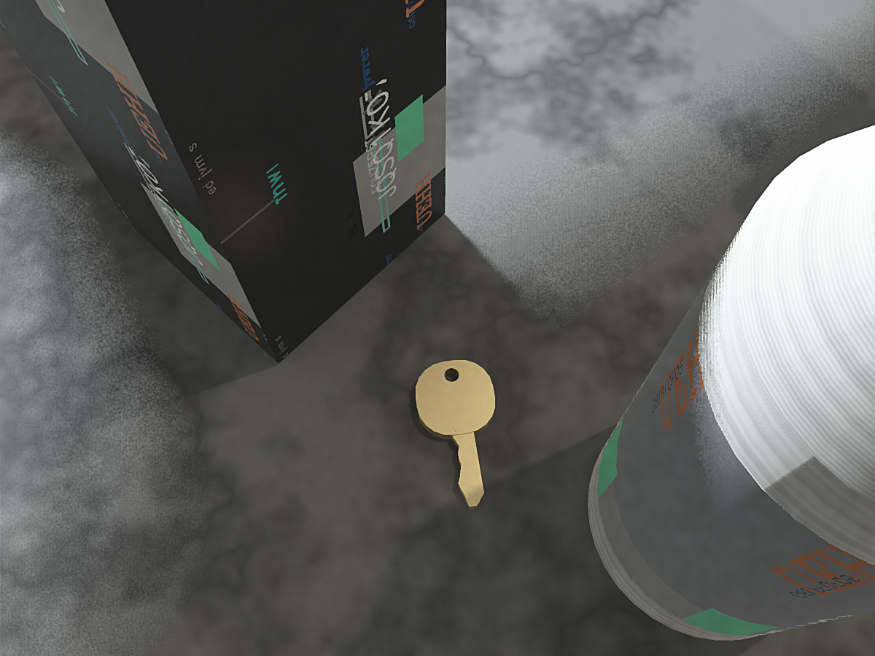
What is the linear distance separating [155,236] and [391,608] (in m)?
0.118

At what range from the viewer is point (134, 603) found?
7.69 inches

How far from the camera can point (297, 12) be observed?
13.7 cm

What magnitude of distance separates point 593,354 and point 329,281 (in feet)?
0.249

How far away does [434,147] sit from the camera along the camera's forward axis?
0.687 feet

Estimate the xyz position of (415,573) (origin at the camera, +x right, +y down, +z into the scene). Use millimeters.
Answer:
(-6, 61, 198)

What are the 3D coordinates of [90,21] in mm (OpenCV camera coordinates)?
(-52, -46, 119)

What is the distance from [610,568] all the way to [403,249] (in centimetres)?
10.6

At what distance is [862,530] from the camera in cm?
9.7

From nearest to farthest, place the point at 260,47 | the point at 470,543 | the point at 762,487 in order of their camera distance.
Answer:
the point at 762,487
the point at 260,47
the point at 470,543

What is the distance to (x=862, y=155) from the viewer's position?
0.309 feet

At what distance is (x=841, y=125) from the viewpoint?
0.257 metres

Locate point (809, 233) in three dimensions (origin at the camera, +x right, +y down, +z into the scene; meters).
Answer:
(0.044, -0.011, 0.094)

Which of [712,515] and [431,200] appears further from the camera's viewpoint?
[431,200]

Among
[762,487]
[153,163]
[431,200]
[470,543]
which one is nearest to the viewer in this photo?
[762,487]

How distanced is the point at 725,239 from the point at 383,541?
134mm

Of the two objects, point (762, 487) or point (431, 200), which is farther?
point (431, 200)

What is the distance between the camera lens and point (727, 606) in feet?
0.500

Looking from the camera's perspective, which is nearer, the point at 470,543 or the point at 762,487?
the point at 762,487

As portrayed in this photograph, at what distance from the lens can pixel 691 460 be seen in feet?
0.409

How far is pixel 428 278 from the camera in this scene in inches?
9.20

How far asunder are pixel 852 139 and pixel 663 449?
0.058 meters
